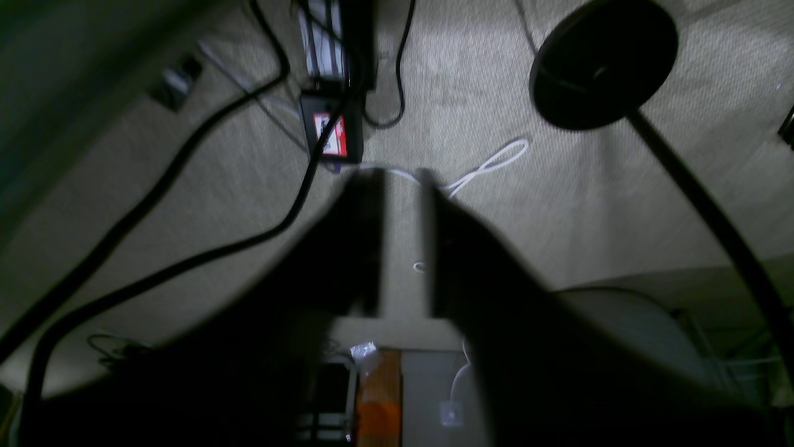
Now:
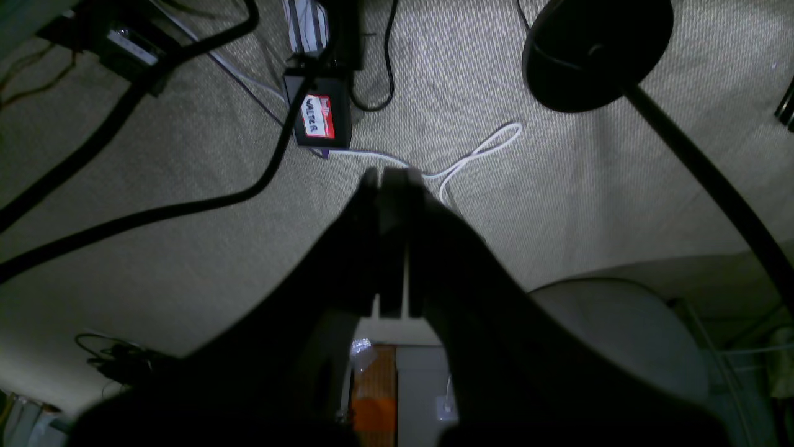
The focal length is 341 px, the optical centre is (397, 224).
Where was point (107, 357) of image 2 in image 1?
[117, 356]
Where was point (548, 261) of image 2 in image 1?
[553, 270]
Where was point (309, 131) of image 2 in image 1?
[323, 149]
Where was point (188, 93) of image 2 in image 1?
[206, 109]
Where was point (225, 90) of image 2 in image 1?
[242, 107]
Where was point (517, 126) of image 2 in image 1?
[524, 143]
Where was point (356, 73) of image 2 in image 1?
[368, 93]
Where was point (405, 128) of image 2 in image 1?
[414, 144]
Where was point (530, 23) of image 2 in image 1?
[537, 47]
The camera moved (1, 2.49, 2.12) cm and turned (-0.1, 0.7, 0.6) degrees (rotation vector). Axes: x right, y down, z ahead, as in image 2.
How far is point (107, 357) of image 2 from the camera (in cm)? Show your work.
In image 1: (117, 356)
Lens distortion: small
Corrected for the turn = (117, 356) rotated by (0.1, -0.7, -0.6) degrees = (112, 360)
Shift in x = 112 - 107 = 5 px, too small to triangulate
Depth ≈ 158.0 cm
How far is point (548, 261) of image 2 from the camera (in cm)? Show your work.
In image 1: (553, 270)
Lens distortion: small
Corrected for the turn = (553, 270) rotated by (0.1, -0.7, -0.6) degrees = (548, 268)
Shift in y = 268 - 261 = 7 px, too small to triangulate
Depth ≈ 101.1 cm
